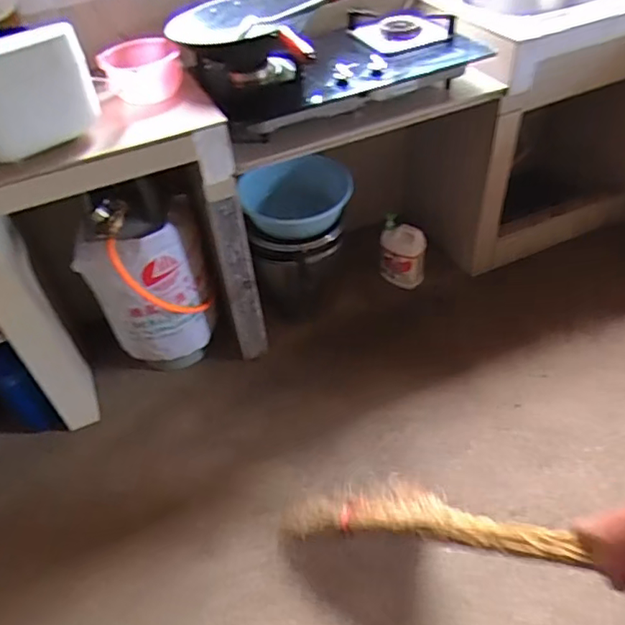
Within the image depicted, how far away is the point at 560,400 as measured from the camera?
1.69 m

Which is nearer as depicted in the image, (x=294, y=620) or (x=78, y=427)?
(x=294, y=620)

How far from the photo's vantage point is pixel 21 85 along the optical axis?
104.4cm

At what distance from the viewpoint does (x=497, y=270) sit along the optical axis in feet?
7.23

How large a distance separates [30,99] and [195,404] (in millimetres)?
973

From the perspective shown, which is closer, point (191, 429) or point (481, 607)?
point (481, 607)

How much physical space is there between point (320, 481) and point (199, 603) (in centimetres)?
41.5

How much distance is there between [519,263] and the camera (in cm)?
223.0

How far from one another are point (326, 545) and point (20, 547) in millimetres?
819

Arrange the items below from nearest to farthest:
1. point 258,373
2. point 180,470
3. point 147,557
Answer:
point 147,557 → point 180,470 → point 258,373

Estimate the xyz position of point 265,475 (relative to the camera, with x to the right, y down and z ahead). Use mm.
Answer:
(-136, 470, 1577)

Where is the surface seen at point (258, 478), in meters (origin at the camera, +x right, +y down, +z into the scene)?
(-0.154, 0.478, 1.571)

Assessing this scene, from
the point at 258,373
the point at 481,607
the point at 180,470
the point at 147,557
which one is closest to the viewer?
the point at 481,607

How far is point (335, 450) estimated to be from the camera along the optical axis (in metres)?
1.66

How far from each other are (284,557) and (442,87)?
4.250 feet

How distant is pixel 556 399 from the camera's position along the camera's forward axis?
169.6 centimetres

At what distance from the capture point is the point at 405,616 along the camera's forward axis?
1235 mm

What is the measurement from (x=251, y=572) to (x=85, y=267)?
2.986 ft

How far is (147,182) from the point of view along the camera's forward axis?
136.0cm

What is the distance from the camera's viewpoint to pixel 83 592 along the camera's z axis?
1.35 meters

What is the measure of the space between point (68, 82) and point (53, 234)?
1.937 ft

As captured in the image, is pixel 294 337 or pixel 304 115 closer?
pixel 304 115

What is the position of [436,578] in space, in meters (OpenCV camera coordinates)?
(0.290, 0.623, 1.277)
